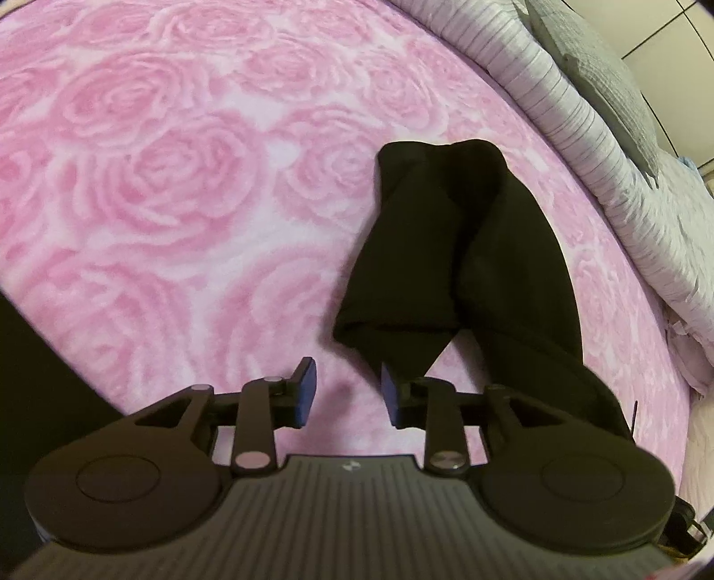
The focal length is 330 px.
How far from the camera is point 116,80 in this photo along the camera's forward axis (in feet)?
0.600

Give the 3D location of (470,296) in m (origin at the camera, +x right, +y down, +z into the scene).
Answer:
(0.080, 0.009, 0.218)

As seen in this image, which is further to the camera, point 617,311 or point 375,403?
point 617,311

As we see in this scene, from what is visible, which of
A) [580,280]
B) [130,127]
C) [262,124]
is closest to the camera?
[130,127]

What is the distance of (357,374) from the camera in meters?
0.204

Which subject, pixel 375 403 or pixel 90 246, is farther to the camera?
pixel 375 403

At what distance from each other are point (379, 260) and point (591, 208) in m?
0.523

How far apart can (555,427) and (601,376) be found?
43.2cm

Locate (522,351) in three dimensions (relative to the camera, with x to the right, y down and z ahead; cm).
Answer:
(11.9, 4.8, 20.9)

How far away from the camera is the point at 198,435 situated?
7.0 centimetres

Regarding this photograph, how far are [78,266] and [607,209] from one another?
0.765 metres

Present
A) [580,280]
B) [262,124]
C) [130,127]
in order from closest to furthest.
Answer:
[130,127], [262,124], [580,280]

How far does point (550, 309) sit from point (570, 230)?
0.257 meters

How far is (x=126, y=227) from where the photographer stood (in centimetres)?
16.4

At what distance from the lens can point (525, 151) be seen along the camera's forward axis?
418 millimetres

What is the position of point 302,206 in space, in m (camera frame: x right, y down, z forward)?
(-0.036, -0.054, 0.228)

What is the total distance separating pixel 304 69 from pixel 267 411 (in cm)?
31.5

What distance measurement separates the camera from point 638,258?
53.0 centimetres

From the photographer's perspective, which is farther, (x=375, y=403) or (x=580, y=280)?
(x=580, y=280)

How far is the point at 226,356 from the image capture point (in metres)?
0.171

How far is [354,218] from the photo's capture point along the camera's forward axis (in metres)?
0.246

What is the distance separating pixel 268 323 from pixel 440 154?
0.664ft

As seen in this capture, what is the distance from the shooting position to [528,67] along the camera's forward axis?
40.5 centimetres
